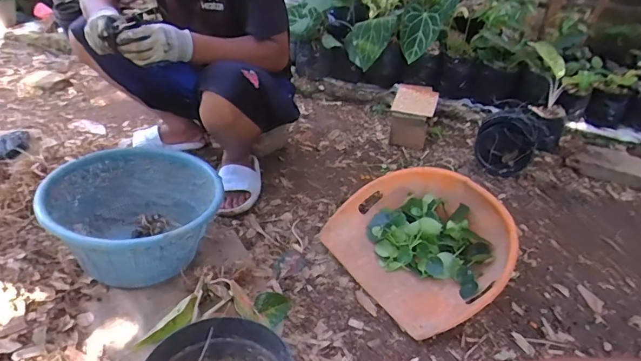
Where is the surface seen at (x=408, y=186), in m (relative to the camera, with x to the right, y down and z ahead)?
(0.249, 0.016, 1.213)

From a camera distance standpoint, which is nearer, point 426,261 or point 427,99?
point 426,261

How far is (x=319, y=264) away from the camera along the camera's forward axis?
1.058m

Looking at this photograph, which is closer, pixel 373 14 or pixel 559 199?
pixel 559 199

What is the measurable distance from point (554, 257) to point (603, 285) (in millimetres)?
120

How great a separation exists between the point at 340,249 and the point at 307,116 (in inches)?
33.59

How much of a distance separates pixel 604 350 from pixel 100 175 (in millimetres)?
1314

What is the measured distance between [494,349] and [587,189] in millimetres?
745

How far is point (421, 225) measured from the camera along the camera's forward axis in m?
1.089

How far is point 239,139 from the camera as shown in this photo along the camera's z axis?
1.102 meters

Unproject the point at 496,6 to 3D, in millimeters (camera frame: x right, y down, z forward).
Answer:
(826, -816, 2006)

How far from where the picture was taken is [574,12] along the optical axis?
2222mm

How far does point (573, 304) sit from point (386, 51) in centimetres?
123.8

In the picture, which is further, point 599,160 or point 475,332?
point 599,160

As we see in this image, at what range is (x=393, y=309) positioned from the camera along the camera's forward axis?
95.3 centimetres

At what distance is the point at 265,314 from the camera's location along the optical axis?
895 mm

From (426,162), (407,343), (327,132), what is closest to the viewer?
(407,343)

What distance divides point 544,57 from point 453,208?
868 millimetres

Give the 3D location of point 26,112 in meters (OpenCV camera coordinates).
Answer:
(-1.119, -0.258, 1.625)

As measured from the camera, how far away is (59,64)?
2.148 metres

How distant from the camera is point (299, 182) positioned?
52.76 inches

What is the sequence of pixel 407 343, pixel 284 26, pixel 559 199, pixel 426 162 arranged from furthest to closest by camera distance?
pixel 426 162 > pixel 559 199 > pixel 284 26 > pixel 407 343

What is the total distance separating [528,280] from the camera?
105.0cm
